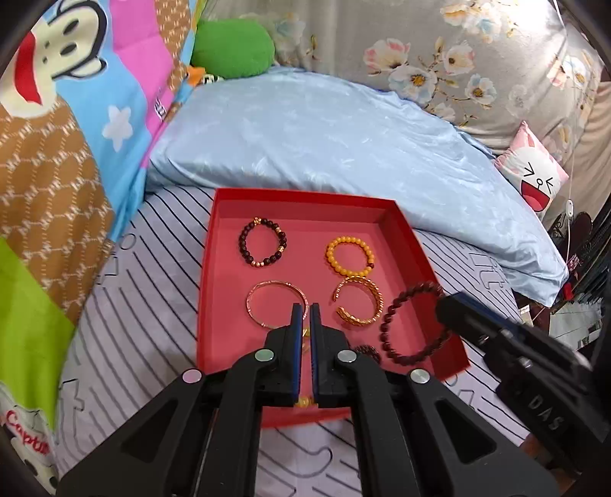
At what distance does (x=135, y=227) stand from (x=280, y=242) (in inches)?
7.78

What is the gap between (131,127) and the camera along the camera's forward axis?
0.228 m

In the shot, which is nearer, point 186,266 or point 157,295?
point 157,295

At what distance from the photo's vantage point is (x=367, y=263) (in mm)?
290

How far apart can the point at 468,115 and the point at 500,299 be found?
0.994m

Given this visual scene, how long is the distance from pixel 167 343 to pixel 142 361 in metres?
0.033

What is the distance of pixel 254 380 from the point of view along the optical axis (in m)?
0.065

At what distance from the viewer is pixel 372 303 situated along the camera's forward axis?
255mm

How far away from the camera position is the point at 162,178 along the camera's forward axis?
0.306 m

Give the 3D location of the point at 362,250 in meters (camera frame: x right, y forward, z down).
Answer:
(0.074, 0.302, 0.003)

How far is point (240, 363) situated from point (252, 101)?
1.892ft

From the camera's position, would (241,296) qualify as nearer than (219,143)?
Yes

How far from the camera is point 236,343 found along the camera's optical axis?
0.650 feet

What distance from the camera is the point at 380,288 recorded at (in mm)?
271

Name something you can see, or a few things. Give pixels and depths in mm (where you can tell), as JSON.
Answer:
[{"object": "pale blue quilt", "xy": [325, 145], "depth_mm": 396}, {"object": "red tray", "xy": [208, 306]}, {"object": "dark red bracelet", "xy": [414, 323]}]

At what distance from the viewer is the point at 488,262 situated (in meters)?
0.363

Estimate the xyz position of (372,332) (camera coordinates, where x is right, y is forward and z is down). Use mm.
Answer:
(71, 232, 89)

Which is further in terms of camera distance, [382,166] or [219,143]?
[382,166]
